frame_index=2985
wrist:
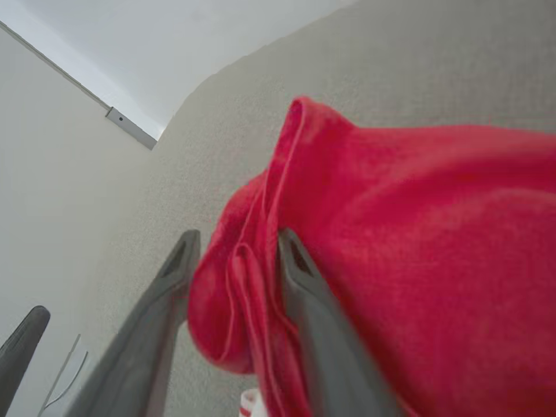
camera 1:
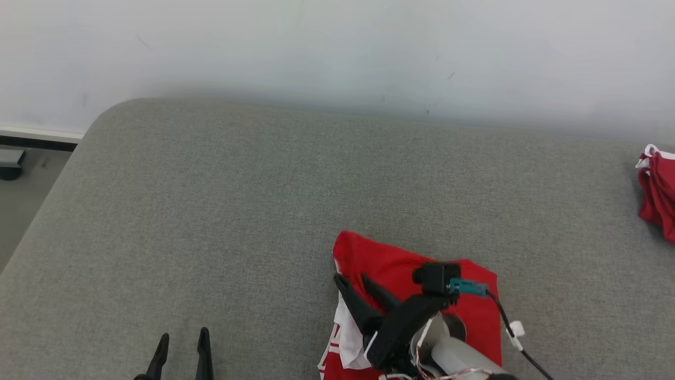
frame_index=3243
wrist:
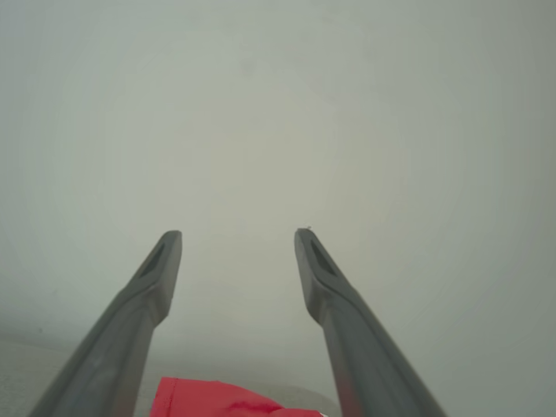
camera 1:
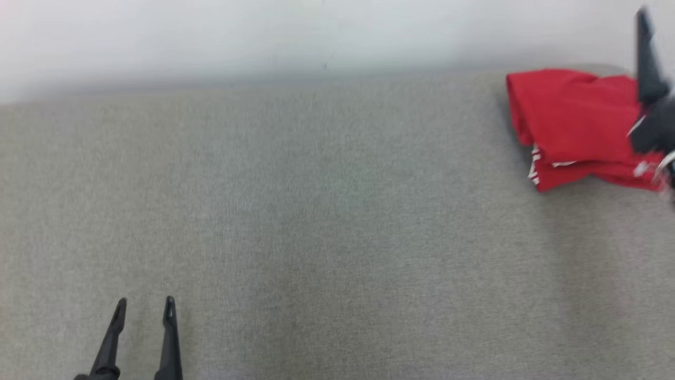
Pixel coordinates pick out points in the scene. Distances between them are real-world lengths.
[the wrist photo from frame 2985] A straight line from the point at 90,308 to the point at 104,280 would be 42 mm long.
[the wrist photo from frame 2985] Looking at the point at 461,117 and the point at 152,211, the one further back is the point at 152,211.
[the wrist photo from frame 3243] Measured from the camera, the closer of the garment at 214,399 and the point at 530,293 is the garment at 214,399.
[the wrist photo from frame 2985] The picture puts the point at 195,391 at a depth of 169 mm.
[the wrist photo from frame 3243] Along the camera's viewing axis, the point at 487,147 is 473 mm out.
